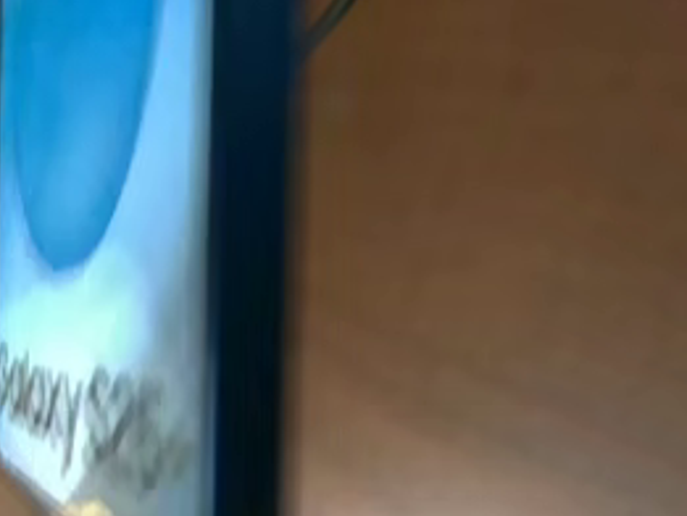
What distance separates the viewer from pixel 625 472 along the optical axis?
0.326 metres

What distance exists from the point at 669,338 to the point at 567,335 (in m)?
0.044

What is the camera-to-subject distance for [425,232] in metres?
0.435

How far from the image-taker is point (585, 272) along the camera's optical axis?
355 mm

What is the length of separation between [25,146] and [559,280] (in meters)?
0.293

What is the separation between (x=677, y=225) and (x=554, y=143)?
7.0cm

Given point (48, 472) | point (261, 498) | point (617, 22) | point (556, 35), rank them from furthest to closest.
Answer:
point (556, 35), point (617, 22), point (48, 472), point (261, 498)

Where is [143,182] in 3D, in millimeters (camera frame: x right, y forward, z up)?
(-16, 68, 6)

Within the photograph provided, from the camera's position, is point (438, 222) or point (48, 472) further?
point (438, 222)

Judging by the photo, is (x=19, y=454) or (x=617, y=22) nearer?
(x=19, y=454)

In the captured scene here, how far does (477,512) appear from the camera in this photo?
1.241ft

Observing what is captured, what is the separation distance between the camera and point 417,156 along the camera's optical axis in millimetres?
450

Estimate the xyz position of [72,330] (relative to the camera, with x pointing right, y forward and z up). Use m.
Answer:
(-0.027, 0.083, -0.007)

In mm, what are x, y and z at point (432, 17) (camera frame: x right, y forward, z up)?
(43, 459, 124)

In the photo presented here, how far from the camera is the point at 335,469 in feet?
1.517

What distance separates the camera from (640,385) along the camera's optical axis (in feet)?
1.076

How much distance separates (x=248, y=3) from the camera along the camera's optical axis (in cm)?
6.0

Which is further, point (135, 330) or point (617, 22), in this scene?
point (617, 22)

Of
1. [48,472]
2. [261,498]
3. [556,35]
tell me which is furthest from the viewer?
[556,35]

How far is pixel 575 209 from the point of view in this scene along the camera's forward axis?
0.365 meters

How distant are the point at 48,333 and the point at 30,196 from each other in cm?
1.8

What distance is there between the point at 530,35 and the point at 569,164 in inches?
2.65

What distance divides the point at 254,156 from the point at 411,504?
1.227 feet
